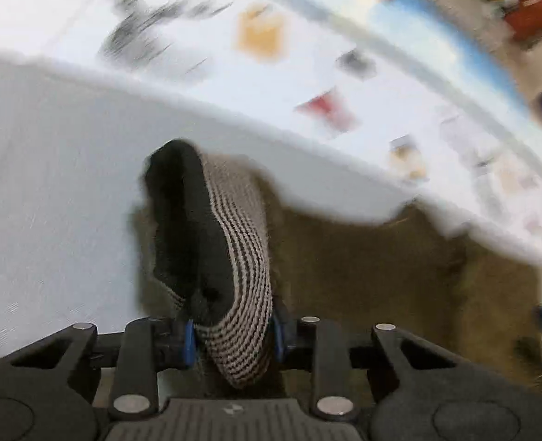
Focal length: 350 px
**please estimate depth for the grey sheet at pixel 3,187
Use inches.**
8.0 inches

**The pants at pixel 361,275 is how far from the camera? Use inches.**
11.4 inches

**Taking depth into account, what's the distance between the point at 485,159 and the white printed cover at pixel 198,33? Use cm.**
57.4 centimetres

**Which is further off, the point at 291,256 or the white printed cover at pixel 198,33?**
The white printed cover at pixel 198,33

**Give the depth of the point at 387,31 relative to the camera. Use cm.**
61.0 centimetres

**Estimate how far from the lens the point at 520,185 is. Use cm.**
66.3 centimetres

